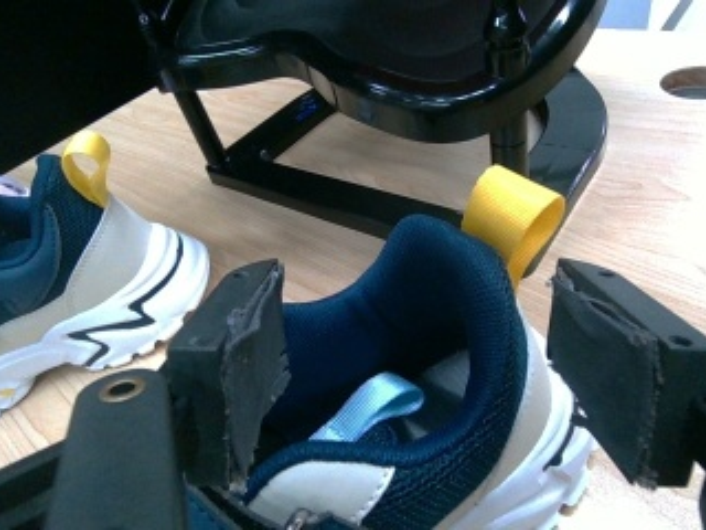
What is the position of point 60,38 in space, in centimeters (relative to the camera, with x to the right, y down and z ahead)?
(-36.2, -28.1, 60.7)

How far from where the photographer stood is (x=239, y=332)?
0.077 m

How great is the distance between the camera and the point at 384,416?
5.85 inches

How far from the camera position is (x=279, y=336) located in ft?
0.323

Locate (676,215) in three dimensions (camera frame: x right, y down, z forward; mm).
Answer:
(173, -27, 247)

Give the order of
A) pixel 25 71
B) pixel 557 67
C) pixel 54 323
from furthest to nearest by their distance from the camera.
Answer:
1. pixel 25 71
2. pixel 54 323
3. pixel 557 67

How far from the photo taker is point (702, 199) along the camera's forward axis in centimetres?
24.9

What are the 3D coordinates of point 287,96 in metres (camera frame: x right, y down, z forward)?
(-0.064, -0.166, 0.475)

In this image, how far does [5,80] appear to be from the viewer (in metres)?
0.584

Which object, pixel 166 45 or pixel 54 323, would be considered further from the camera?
pixel 166 45

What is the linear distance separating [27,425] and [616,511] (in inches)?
10.97

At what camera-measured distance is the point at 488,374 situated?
0.116 m

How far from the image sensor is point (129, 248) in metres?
0.252

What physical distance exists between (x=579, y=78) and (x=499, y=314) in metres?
0.305

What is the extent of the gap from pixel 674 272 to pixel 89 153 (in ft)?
0.927

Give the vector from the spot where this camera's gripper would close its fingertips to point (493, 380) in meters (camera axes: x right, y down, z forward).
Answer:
(0.020, 0.020, 0.003)

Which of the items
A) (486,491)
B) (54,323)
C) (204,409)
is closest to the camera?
(204,409)

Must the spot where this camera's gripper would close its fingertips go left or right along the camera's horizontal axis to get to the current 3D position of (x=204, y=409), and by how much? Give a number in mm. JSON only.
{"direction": "left", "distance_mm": 36}

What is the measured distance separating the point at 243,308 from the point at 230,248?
249 millimetres

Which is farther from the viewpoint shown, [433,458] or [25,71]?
[25,71]

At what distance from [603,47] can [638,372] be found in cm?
41.5

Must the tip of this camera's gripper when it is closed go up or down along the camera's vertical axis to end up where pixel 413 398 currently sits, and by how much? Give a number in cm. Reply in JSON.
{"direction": "down", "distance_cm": 3.4}

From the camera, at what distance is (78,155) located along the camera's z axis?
227 millimetres

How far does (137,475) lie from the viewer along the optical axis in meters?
0.053

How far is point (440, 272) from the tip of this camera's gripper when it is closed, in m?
0.020

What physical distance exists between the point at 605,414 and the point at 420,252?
0.213ft

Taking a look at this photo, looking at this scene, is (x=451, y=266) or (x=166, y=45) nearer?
(x=451, y=266)
